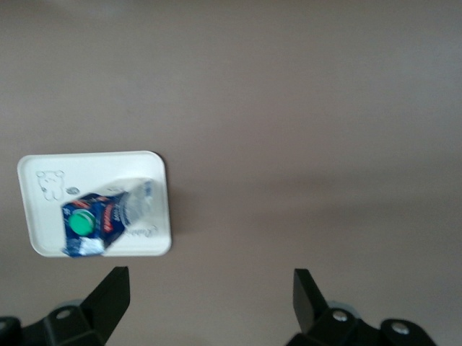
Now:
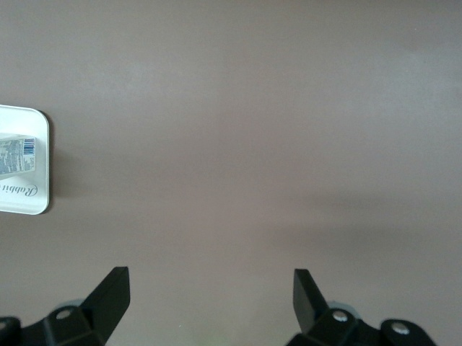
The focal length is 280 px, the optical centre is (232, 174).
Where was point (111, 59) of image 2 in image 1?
[219, 89]
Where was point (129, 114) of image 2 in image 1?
[242, 141]
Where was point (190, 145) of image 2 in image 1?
[308, 163]
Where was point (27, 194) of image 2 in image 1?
[146, 236]
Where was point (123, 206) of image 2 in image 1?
[244, 234]
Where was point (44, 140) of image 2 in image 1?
[160, 180]
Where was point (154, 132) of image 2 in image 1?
[270, 155]
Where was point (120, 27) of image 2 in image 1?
[225, 55]
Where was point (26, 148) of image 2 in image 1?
[145, 190]
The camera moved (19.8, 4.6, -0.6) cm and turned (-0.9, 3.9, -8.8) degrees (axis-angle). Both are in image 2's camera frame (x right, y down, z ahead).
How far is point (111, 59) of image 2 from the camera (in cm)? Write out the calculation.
Same point in image 1: (219, 89)
Lens distortion: small
Corrected for the turn = (219, 89) rotated by (0.9, -3.9, 8.8) degrees = (213, 81)
Shift in x = 213 - 111 = 102 px
Pixels from centre = 213 - 232 = -19 px
Depth = (focal length * move right - pixels from centre * move ahead) / shift = (280 * 19.8 - (-19) * (-0.6)) / 102 = (5544 - 11.4) / 102 = 5532.6 / 102 = 54.2 cm
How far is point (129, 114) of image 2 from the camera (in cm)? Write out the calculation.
Same point in image 1: (242, 141)
Lens distortion: small
Corrected for the turn = (242, 141) rotated by (0.9, -3.9, 8.8) degrees = (228, 137)
Shift in x = 228 - 129 = 99 px
Pixels from centre = 228 - 232 = -4 px
Depth = (focal length * move right - pixels from centre * move ahead) / shift = (280 * 19.8 - (-4) * (-0.6)) / 99 = (5544 - 2.4) / 99 = 5541.6 / 99 = 56.0 cm
